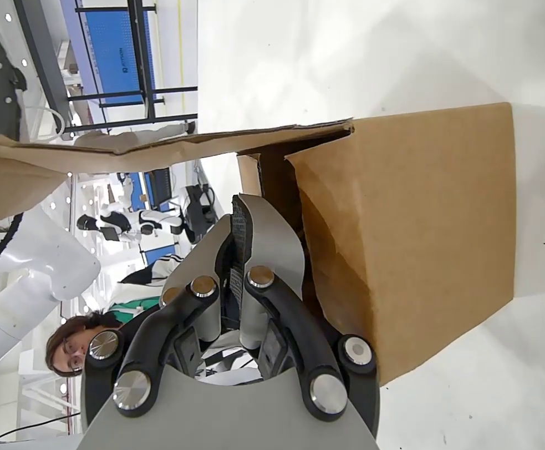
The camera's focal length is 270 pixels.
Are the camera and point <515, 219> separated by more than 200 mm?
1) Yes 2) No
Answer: 2
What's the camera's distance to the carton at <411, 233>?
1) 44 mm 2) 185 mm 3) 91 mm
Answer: 3
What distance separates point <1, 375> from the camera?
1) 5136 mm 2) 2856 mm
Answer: 2
